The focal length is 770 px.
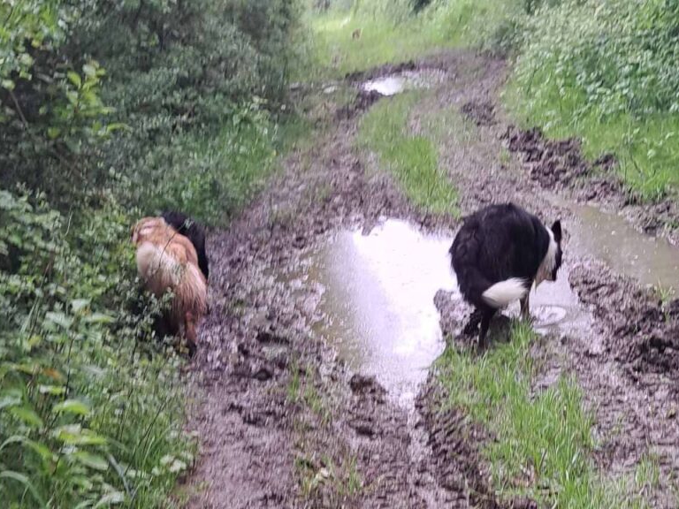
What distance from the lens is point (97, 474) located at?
137 inches

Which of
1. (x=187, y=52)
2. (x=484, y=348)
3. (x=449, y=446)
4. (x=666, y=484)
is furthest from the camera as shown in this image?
(x=187, y=52)

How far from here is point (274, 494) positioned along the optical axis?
12.7 ft

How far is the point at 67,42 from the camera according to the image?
7.85 m

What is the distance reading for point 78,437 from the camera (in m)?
2.97

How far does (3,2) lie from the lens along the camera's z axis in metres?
4.07

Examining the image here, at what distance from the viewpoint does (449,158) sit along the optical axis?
9.66 m

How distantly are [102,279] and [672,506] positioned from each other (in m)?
3.59

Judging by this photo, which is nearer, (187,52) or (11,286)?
(11,286)

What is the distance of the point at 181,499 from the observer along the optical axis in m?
3.71

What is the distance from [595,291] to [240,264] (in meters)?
3.33

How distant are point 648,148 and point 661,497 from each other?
18.5ft

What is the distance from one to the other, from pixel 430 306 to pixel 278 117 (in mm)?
6386

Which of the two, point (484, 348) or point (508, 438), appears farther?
point (484, 348)

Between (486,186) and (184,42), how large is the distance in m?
4.56

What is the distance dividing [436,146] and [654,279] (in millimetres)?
4645

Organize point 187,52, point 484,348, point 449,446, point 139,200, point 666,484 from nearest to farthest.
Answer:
point 666,484, point 449,446, point 484,348, point 139,200, point 187,52

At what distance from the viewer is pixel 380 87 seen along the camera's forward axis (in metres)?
15.6

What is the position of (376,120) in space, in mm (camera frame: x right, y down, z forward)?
(580, -2110, 12081)

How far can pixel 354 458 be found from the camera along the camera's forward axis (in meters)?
4.27

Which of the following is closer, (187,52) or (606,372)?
(606,372)

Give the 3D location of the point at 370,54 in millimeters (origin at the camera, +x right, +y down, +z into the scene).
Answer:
(784, -5123, 19626)

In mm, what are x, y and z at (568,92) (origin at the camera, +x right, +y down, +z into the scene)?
(3161, -2244, 10520)
